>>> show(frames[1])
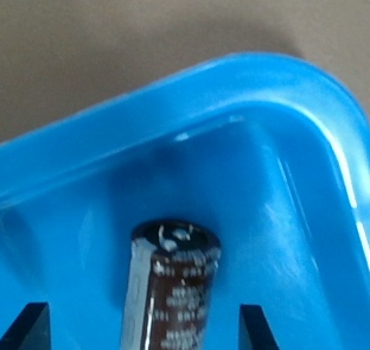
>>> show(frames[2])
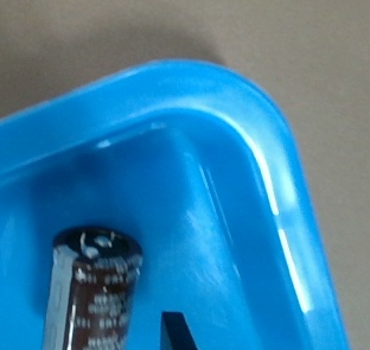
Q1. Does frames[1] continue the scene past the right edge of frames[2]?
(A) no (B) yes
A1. A

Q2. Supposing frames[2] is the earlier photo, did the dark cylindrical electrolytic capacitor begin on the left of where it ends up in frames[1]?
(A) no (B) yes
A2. B

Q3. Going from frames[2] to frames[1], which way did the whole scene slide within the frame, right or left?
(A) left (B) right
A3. B

